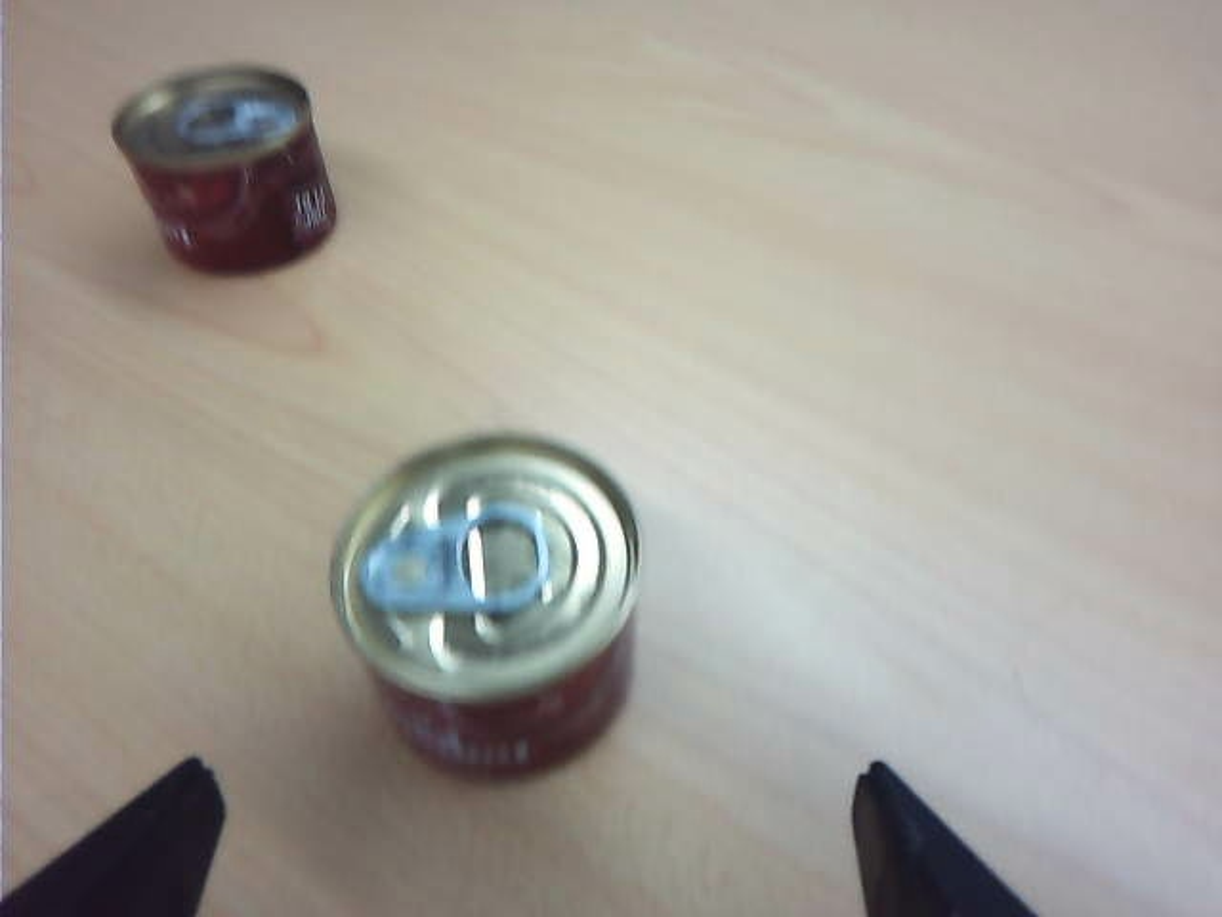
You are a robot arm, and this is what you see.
In reality, the can at pixel (x=218, y=142) is 1.9 in wide.
